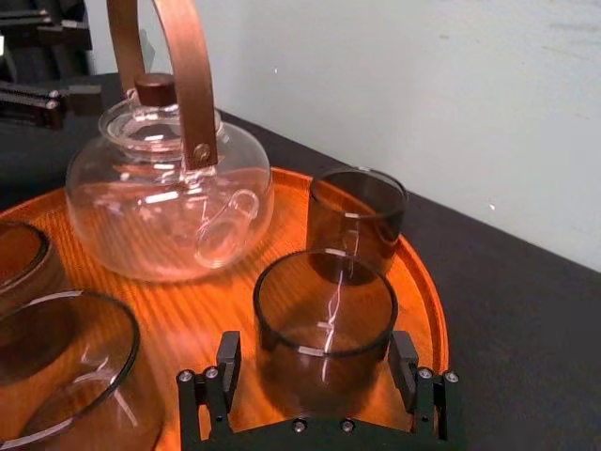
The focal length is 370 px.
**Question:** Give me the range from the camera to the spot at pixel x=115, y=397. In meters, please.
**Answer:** 0.128 meters.

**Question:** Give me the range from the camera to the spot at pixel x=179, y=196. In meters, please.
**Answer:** 0.222 meters.

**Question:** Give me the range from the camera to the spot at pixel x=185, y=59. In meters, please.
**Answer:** 0.182 meters.

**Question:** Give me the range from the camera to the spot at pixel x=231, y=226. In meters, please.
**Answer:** 0.230 meters.

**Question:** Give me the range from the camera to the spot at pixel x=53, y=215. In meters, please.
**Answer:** 0.313 meters.

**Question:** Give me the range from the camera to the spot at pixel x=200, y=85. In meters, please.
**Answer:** 0.189 meters.

